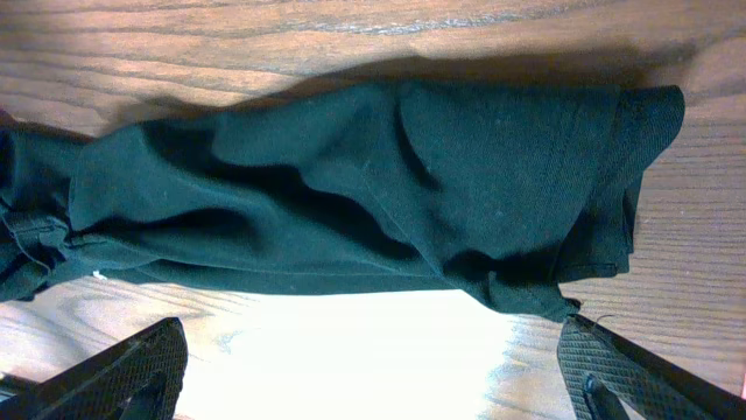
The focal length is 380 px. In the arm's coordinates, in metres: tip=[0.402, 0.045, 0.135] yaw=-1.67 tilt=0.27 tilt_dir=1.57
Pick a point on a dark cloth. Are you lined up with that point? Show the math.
Dark cloth: pixel (413, 186)
Spot straight below the gripper: (429, 182)
Gap right in the image ≈ -0.008 m
Gap up in the image ≈ -0.002 m
Image right, in the arm's axes = (cos(yaw), sin(yaw)) = (cos(-1.67), sin(-1.67)) = (-0.099, -0.995)
Image up, in the arm's axes = (-sin(yaw), cos(yaw)) = (0.995, -0.099)
Move = gap right · image right + gap up · image up = -0.008 · (-0.099, -0.995) + (-0.002) · (0.995, -0.099) = (-0.001, 0.008) m
Goal = tip + move = (0.402, 0.045) + (-0.001, 0.008) = (0.401, 0.053) m
Distance to move = √((-0.001)² + 0.008²) = 0.008 m
Lined up (within 0.02 m)? 0.008 < 0.02, so yes
